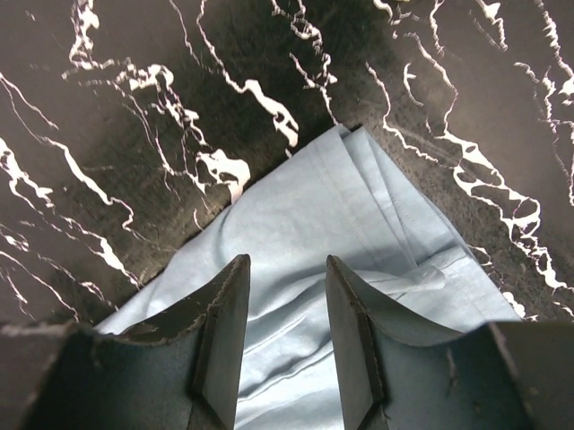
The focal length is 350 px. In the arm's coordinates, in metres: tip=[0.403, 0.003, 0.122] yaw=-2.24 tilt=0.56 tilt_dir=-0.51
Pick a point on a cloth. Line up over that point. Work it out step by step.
Cloth: pixel (339, 201)
Where the gripper would land: (302, 201)
Error right in the picture ≈ 0.026 m
Error up in the picture ≈ 0.000 m
Picture right, in the arm's axes = (cos(yaw), sin(yaw)) = (cos(-2.24), sin(-2.24)) = (-0.620, -0.784)
Picture up, in the arm's axes = (-sin(yaw), cos(yaw)) = (0.784, -0.620)
Move = error right × picture right + error up × picture up = 0.026 × (-0.620, -0.784) + 0.000 × (0.784, -0.620) = (-0.016, -0.020) m
New position = tip + move = (0.403, 0.003) + (-0.016, -0.020) = (0.387, -0.017) m
Distance to move = √((-0.016)² + (-0.020)²) = 0.026 m
Lined up before moving (within 0.02 m)? 0.026 ≥ 0.02, so no
